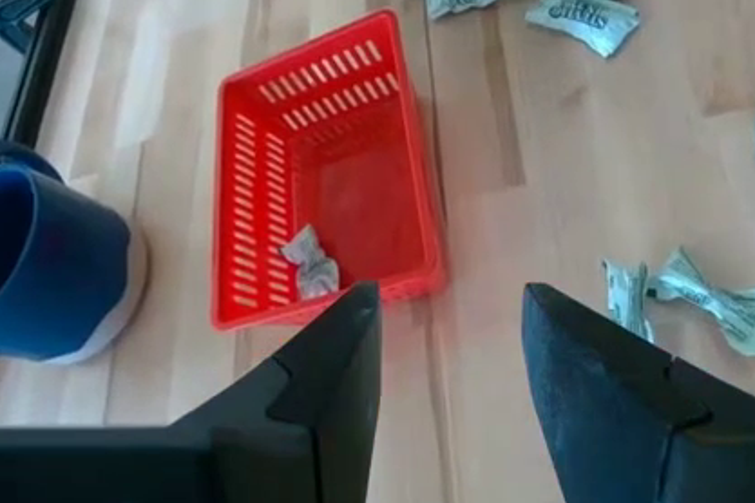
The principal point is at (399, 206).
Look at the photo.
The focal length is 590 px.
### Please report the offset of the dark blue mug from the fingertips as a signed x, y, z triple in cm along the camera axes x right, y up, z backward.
(-20.6, -2.1, -19.5)

